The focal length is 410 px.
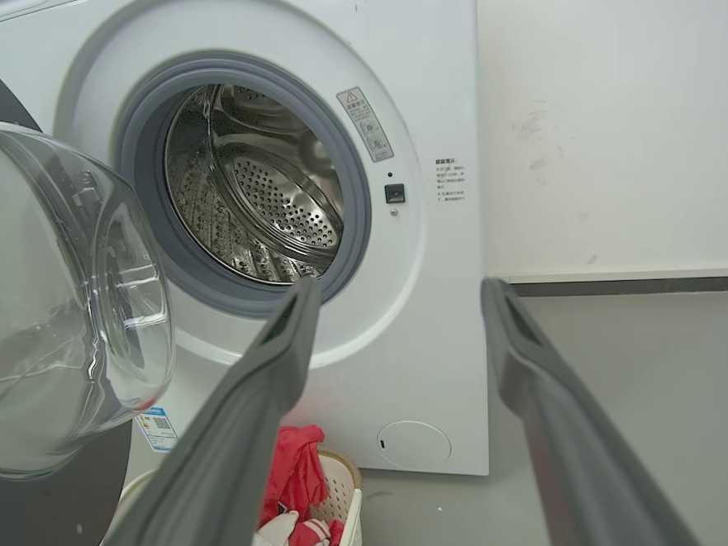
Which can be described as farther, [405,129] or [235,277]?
[235,277]

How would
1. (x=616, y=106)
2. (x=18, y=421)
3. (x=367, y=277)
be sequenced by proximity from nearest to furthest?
(x=18, y=421)
(x=367, y=277)
(x=616, y=106)

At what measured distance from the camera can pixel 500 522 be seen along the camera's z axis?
0.58m

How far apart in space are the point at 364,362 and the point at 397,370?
46mm

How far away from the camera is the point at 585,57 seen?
2.713 feet

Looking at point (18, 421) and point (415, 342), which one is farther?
point (415, 342)

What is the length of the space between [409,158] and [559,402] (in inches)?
15.53

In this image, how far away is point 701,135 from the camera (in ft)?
2.74

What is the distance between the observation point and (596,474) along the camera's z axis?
0.06m

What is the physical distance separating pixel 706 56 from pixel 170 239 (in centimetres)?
107.8

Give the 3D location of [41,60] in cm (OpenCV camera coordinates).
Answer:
(-37.0, -24.4, 47.4)

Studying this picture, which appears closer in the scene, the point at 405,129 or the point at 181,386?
the point at 405,129

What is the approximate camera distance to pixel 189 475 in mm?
63

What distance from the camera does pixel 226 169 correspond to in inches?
35.91

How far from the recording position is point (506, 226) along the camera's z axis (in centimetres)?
103.4

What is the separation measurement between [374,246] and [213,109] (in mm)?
570

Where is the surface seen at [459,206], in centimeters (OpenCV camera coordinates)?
(10.2, -7.2, 43.2)

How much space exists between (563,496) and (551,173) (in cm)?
102.0

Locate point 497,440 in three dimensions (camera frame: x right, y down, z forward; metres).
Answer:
(0.236, 0.297, 0.709)

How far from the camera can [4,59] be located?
19.01 inches

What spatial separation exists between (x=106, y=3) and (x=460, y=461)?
0.73 m

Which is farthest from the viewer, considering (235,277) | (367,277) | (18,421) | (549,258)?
(549,258)

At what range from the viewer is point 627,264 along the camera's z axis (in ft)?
3.27
